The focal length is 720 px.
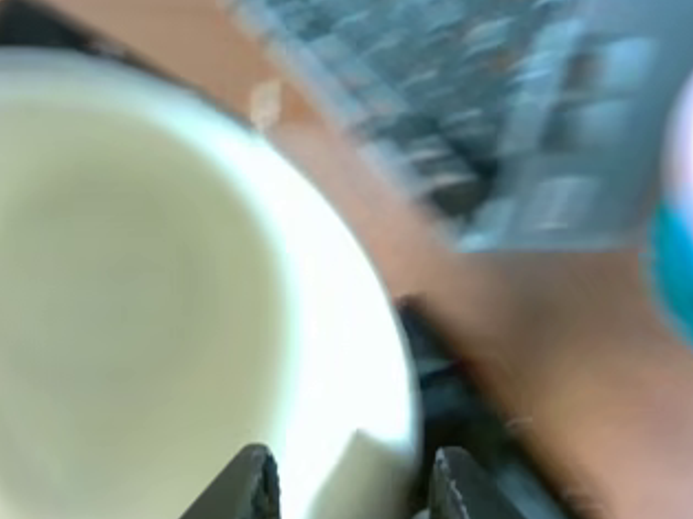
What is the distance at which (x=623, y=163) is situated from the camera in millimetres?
375

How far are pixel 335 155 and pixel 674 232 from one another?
43.2 cm

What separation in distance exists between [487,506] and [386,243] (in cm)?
60.3

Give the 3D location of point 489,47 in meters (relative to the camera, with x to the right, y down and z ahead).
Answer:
(0.098, -0.146, 0.483)

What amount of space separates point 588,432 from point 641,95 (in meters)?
0.223

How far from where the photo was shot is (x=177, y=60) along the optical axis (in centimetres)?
88.5

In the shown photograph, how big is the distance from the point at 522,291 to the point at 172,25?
0.583m

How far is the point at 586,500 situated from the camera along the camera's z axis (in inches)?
18.51

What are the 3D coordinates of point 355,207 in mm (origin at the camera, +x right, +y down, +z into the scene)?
(9, -53, 726)

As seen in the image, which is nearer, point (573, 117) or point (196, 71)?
point (573, 117)

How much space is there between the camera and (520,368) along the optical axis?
51.8cm

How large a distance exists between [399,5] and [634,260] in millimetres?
288

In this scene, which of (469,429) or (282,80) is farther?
(282,80)

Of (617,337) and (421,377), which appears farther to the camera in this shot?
(421,377)

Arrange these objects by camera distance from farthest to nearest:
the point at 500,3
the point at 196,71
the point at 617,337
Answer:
the point at 196,71
the point at 500,3
the point at 617,337

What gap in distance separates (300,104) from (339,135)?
0.107 metres

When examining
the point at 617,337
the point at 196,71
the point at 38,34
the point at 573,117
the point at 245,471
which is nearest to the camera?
the point at 245,471

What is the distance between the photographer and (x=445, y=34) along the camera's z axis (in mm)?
523

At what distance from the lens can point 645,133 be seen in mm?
366

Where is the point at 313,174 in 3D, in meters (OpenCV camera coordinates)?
(-0.037, -0.097, 0.810)

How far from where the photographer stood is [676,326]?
394mm

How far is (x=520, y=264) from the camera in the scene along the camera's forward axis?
0.507 metres

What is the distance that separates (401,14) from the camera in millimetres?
571
